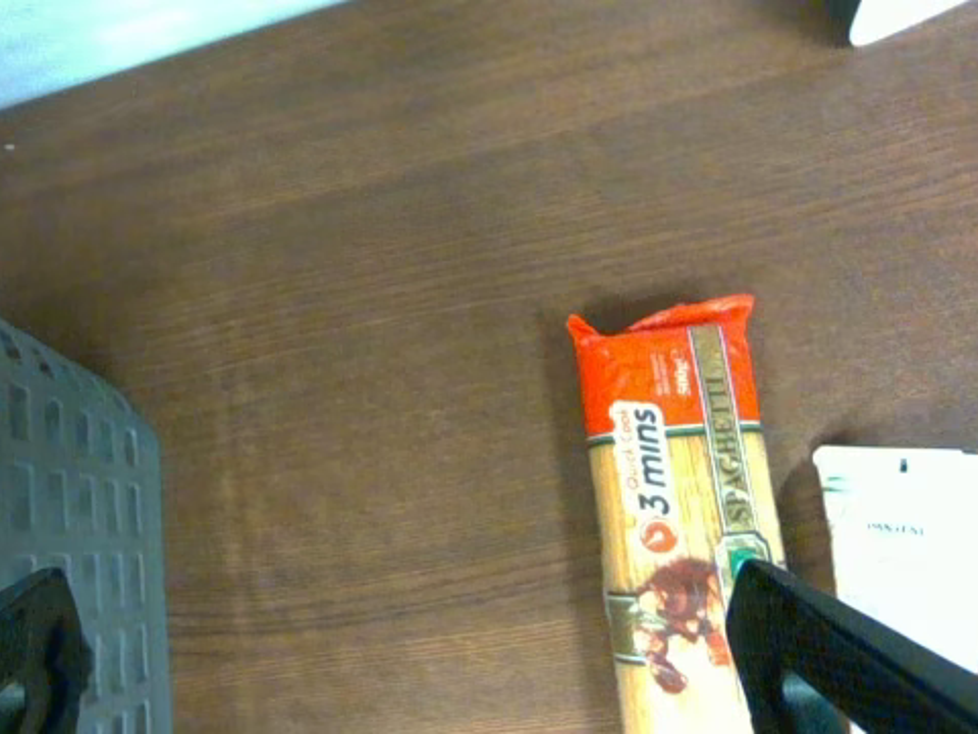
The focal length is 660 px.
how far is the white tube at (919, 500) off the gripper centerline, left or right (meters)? right by 0.230
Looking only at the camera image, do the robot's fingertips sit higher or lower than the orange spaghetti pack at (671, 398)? lower
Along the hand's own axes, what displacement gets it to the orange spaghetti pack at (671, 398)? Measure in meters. right by 0.130 / down by 0.084 / forward by 0.216
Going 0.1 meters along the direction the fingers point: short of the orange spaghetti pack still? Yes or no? yes
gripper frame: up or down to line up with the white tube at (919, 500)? down
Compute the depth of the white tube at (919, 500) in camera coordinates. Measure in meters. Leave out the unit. 0.293
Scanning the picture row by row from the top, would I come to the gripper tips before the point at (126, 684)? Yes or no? yes
